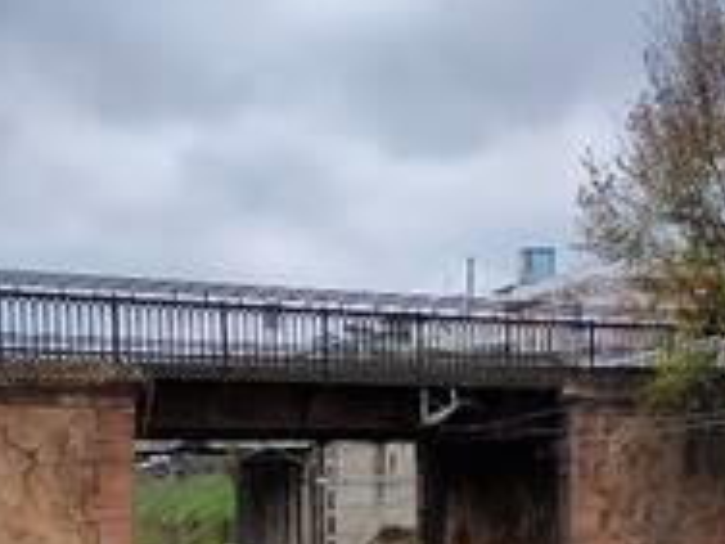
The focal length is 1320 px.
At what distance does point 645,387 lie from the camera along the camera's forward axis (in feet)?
75.0

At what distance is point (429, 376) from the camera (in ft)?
71.3

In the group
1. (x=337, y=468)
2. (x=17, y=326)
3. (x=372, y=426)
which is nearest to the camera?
(x=17, y=326)

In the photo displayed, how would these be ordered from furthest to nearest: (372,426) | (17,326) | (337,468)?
(337,468) > (372,426) > (17,326)

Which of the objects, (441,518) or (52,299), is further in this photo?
(441,518)

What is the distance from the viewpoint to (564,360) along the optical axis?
916 inches

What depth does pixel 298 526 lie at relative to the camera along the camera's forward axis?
41559 mm

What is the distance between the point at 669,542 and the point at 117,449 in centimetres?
1054

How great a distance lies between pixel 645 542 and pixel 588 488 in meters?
1.60

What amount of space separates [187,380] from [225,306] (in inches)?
50.4

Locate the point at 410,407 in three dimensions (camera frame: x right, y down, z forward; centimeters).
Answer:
(87, 243, 2342)

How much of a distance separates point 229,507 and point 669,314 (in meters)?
36.1

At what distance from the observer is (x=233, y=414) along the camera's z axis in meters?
21.5

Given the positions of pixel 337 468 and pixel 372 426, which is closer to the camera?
pixel 372 426

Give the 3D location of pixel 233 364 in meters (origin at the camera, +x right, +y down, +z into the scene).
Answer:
(-1.97, 1.44, 20.22)

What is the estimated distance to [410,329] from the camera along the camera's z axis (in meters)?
21.9

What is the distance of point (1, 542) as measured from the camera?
17.5 meters

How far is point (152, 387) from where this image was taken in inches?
777

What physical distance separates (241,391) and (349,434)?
3.26 metres

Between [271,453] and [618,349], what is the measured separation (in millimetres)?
20297

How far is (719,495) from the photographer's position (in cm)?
2355

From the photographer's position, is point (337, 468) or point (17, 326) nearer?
point (17, 326)

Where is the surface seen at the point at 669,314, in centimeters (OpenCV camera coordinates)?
(568, 80, 2422)
